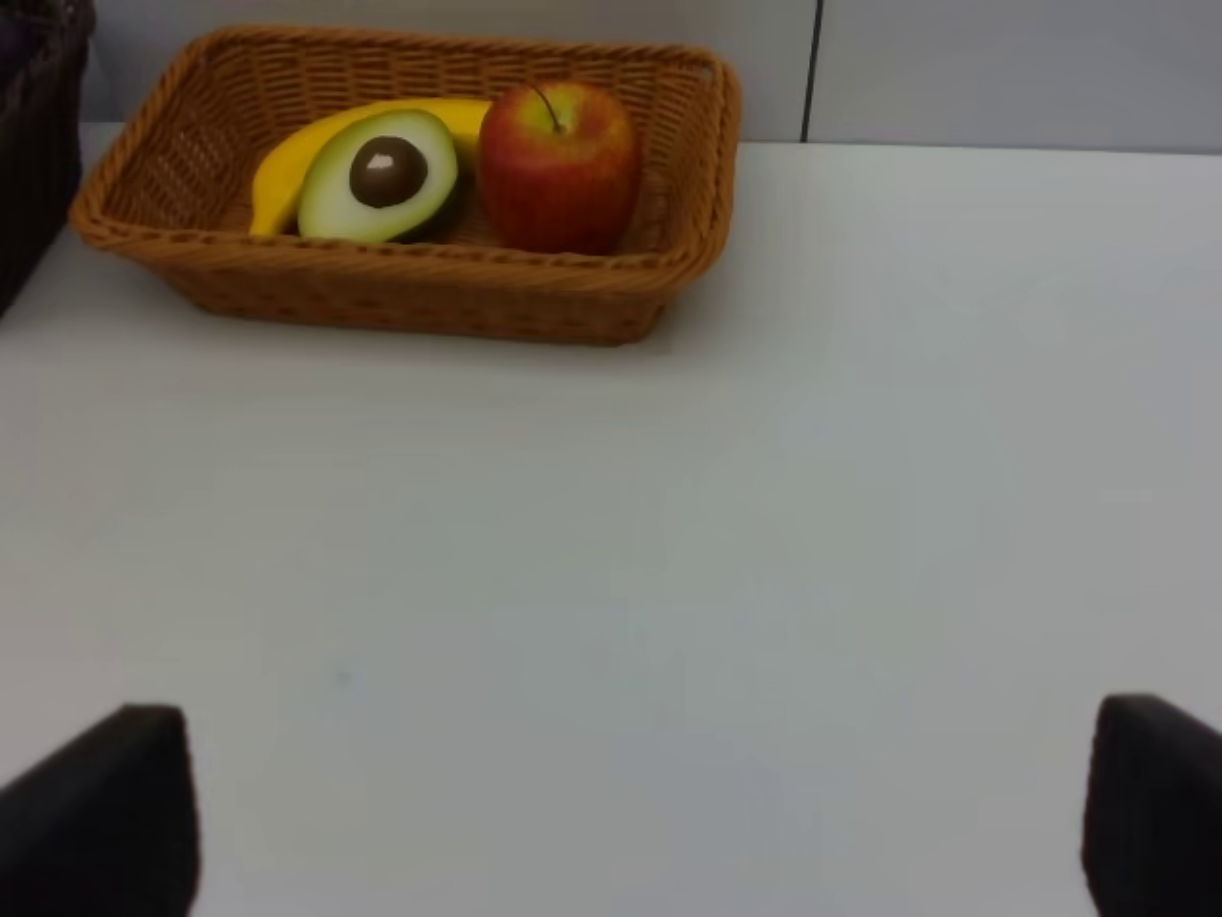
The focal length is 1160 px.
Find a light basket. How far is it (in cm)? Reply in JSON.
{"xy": [411, 287], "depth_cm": 53.8}
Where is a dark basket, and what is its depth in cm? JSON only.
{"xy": [35, 134], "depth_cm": 55.8}
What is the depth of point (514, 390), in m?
0.552
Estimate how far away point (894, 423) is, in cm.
54.4
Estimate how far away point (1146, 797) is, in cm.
10.9
